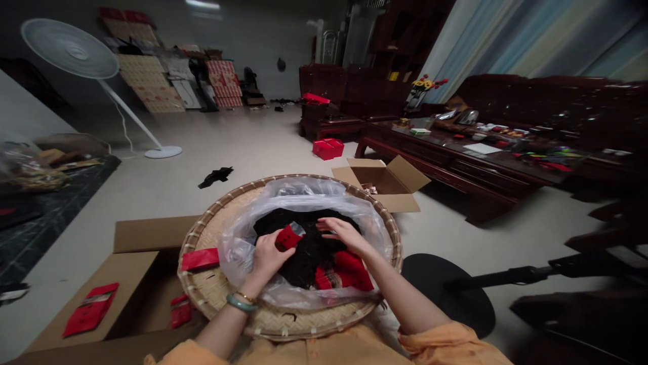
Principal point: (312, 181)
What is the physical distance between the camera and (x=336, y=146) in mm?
1826

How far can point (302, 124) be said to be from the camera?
230.1 centimetres

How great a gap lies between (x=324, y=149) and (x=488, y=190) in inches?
54.89

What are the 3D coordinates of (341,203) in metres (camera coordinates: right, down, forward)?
(0.094, 0.094, 0.518)

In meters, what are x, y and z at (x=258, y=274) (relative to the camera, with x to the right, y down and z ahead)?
(-0.117, 0.264, 0.341)

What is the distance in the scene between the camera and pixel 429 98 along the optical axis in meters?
2.566

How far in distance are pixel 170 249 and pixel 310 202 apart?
2.112 feet

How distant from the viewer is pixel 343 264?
1.477 feet

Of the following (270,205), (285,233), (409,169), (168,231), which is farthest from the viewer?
(409,169)

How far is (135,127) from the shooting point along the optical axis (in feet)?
5.205

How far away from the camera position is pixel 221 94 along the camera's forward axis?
4.151m

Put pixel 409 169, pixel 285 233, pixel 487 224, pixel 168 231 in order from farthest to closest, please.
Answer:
pixel 487 224
pixel 409 169
pixel 168 231
pixel 285 233

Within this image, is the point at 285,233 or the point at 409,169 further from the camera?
the point at 409,169

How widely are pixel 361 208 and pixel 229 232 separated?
16.21 inches

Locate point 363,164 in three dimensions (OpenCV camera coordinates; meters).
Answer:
(0.423, -0.197, 1.312)

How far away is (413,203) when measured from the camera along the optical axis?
36.93 inches

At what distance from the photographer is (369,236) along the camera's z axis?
0.526 metres

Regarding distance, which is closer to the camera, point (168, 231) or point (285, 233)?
point (285, 233)

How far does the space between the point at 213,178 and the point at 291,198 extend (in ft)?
4.074

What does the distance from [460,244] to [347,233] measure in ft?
5.052

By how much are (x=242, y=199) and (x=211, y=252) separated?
0.299 metres

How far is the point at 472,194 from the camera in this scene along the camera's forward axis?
114.9 centimetres

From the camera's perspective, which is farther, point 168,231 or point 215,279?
point 168,231
